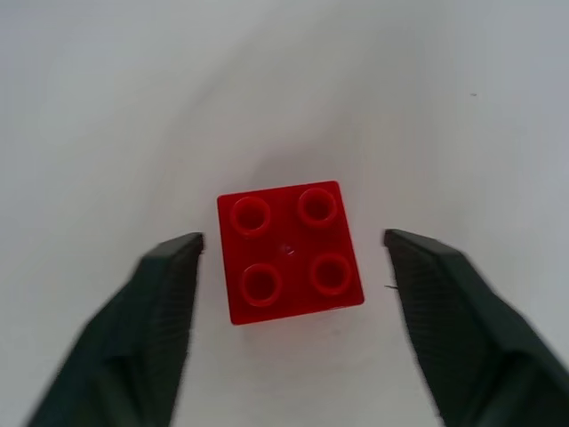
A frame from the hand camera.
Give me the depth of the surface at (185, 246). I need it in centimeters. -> Depth: 8.7 cm.
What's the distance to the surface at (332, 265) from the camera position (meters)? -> About 0.095 m.
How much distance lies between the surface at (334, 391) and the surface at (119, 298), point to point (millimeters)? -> It's about 66 mm.
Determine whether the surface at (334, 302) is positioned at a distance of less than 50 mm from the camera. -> no
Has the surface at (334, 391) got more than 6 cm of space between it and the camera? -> yes
